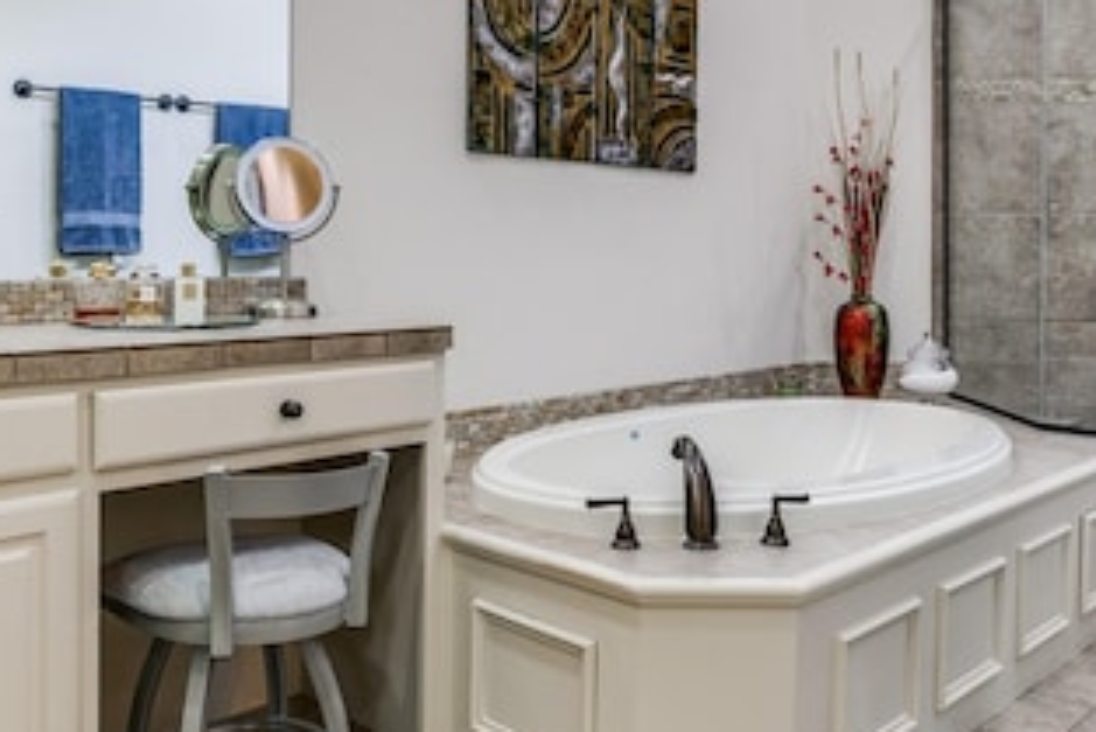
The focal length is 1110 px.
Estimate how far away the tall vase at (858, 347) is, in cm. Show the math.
Opposite edges: (861, 295), (861, 397)
Physical size ≈ 34.0 cm
Size in the image = 397 − 295 = 102 px
Distance from the camera = focal length × physical size ÷ size in the image = 1110 × 34.0 ÷ 102 = 370.0 cm
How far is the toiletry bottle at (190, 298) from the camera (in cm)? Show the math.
Opposite edges: (189, 261), (189, 327)
Physical size ≈ 12.7 cm
Size in the image = 327 − 261 = 66 px
Distance from the camera = focal length × physical size ÷ size in the image = 1110 × 12.7 ÷ 66 = 213.6 cm
